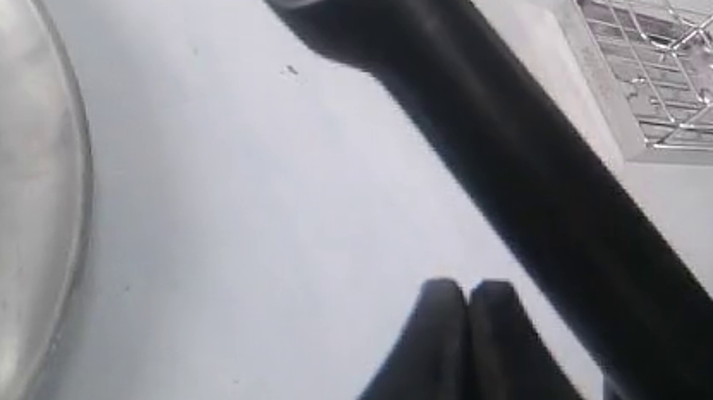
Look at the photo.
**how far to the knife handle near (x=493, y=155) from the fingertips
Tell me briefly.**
The knife handle near (x=493, y=155) sits 3.1 centimeters from the gripper's fingertips.

